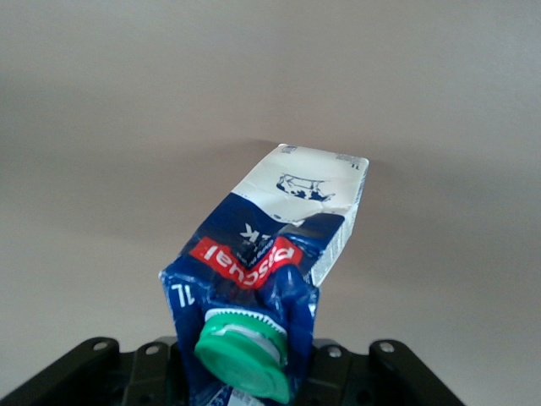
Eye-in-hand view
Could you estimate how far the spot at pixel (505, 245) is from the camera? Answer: 35.3 cm
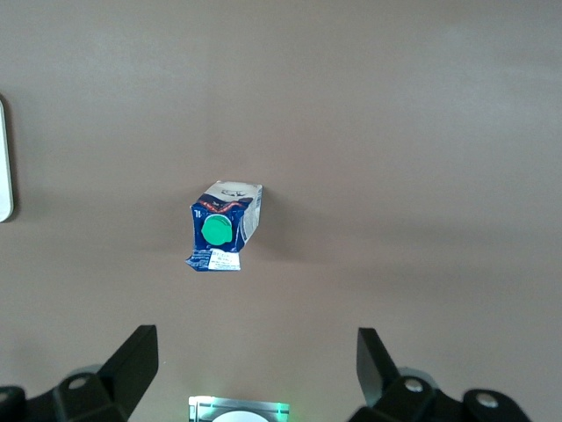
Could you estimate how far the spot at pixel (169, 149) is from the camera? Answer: 54.9 cm
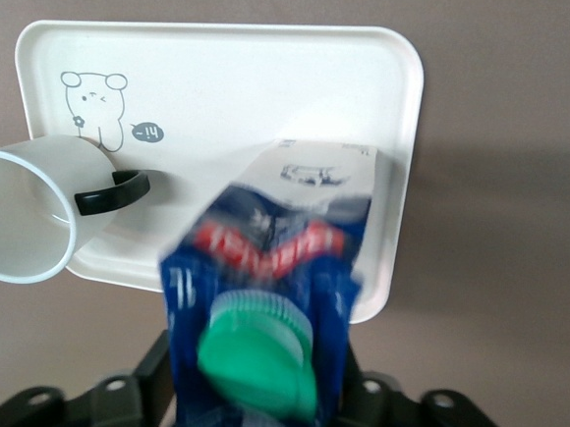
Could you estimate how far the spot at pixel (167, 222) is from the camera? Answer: 32.3 cm
